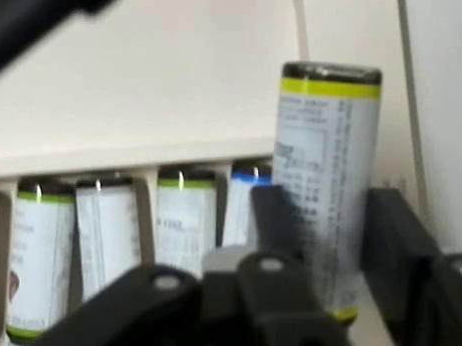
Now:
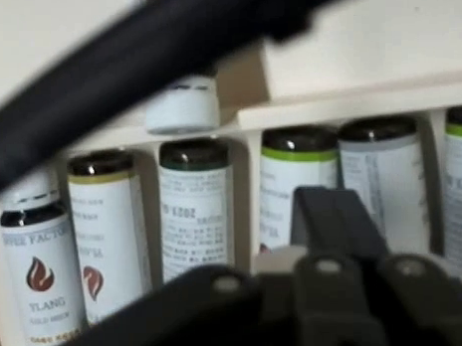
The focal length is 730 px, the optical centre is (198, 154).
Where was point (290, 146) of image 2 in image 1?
[38, 190]
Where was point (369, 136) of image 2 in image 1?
[96, 185]
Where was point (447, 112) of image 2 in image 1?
[159, 170]
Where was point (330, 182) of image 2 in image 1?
[66, 220]
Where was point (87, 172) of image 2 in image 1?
out of view
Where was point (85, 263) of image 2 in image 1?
out of view
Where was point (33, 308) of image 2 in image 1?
out of view
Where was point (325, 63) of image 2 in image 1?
[73, 133]
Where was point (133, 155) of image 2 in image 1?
out of view
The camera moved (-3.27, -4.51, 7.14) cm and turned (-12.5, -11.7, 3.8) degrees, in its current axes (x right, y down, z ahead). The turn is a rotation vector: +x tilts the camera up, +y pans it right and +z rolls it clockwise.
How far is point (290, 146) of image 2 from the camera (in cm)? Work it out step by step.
Match in image 1: (38, 190)
Lens distortion: small
With the camera's turn undone = (38, 190) rotated by (12.5, 11.7, -3.8) degrees = (186, 36)
Shift in y = 36 - 146 = -110 px
Pixels from centre = 36 - 154 = -118 px
Depth = (focal length × move down - pixels from centre × move ahead) / shift = (730 × (-4.51) - (-118) × 7.14) / (-110) = (-3292.3 - (-842.52)) / (-110) = -2449.78 / (-110) = 22.3 cm
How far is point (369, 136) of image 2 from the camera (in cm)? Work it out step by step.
Match in image 1: (96, 185)
Lens distortion: small
With the camera's turn undone = (96, 185) rotated by (12.5, 11.7, -3.8) degrees = (243, 26)
Shift in x = 243 - 369 = -126 px
Pixels from centre = 243 - 198 = 45 px
Depth = (focal length × move right - pixels from centre × move ahead) / shift = (730 × (-3.27) - 45 × 7.14) / (-126) = (-2387.1 - 321.3) / (-126) = -2708.4 / (-126) = 21.5 cm
